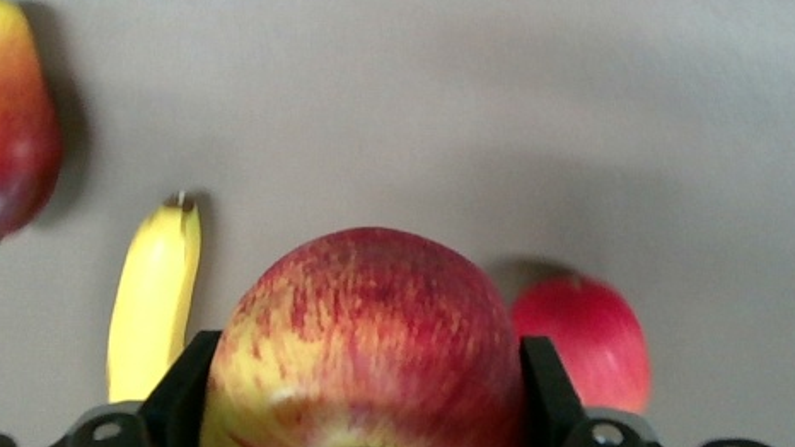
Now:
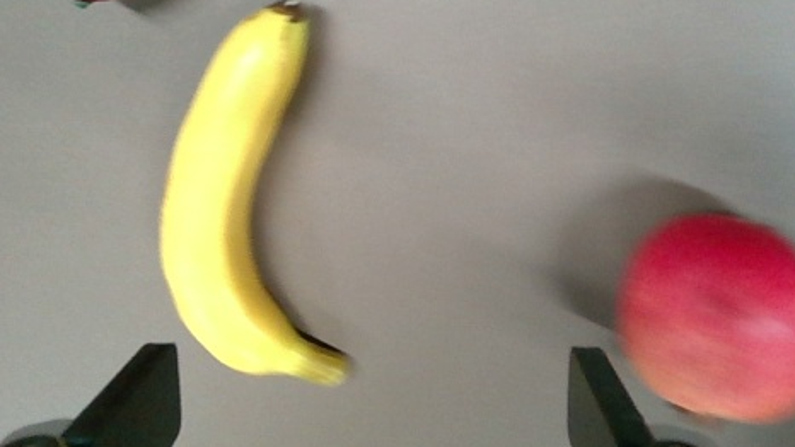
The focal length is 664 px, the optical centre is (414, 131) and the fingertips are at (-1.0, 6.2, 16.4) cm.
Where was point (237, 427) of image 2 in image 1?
out of view
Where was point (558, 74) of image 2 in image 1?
[414, 195]
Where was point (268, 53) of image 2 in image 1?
[173, 245]
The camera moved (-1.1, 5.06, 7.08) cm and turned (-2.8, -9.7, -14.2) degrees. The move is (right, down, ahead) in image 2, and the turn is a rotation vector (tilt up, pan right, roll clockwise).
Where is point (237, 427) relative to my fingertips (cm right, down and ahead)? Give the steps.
Same point in image 1: out of view, so can't triangulate
Depth by eye ≈ 37.3 cm
Right of the camera ≈ -10.0 cm
Down from the camera ≈ 16.8 cm
Offset = (right, down, depth) − fingertips = (-10.0, 16.8, 37.3) − (-1.0, 6.2, 16.4) = (-9.0, 10.6, 20.9) cm
Between the fingers? no
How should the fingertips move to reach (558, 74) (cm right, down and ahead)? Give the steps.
Same point in image 1: (414, 195)
Lens distortion: small
Without the rotation = (414, 195) rotated by (2.8, 9.7, 14.2) degrees = (514, 175)
Disparity in y = 175 − 74 = 101 px
Pixels from centre = 175 − 131 = 44 px
Depth = (focal length × move down − pixels from centre × move ahead) / disparity = (664 × 5.06 − 44 × 7.08) / 101 = (3359.84 − 311.52) / 101 = 3048.32 / 101 = 30.2 cm
Right of the camera = (x − centre x) × depth / focal length = (558 − 414) × 30.2 / 664 = 6.5 cm
Down from the camera = (y − centre y) × depth / focal length = (74 − 131) × 30.2 / 664 = -2.6 cm
Offset = (right, down, depth) − fingertips = (6.5, -2.6, 30.2) − (-1.0, 6.2, 16.4) = (7.5, -8.8, 13.8) cm
Between the fingers? no
